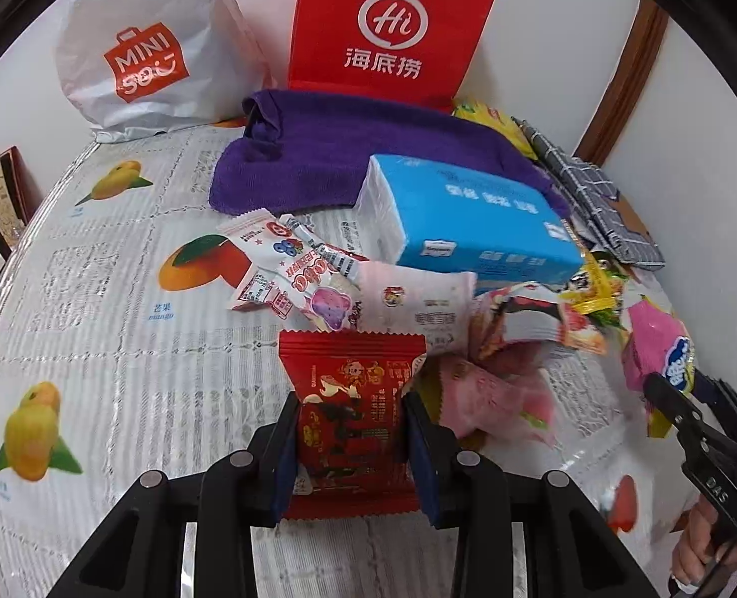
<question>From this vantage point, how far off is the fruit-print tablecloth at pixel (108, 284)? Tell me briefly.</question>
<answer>Somewhere near 15.1 centimetres.</answer>
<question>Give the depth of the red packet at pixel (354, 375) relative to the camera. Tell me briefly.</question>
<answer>Somewhere near 10.2 centimetres.</answer>
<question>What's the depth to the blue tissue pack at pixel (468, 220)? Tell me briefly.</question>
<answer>The depth is 16.6 centimetres.</answer>
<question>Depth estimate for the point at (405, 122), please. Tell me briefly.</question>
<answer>That's 36.5 centimetres.</answer>
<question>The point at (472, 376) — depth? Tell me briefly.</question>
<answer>Its depth is about 14.7 centimetres.</answer>
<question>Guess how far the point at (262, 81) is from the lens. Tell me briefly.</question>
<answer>Its depth is about 30.5 centimetres.</answer>
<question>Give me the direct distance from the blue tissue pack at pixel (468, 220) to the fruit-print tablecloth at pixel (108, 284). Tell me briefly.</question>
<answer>I'd say 23.2 centimetres.</answer>
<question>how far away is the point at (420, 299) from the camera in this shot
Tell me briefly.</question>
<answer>14.8 centimetres, roughly.</answer>
